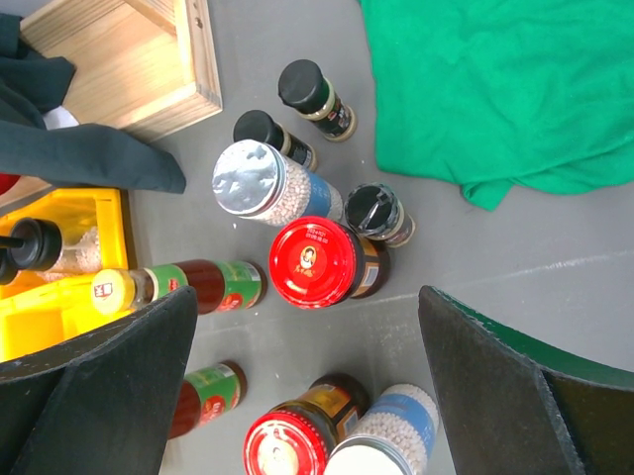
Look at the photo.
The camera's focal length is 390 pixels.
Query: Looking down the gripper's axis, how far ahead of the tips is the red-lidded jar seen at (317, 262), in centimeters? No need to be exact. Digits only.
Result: 8
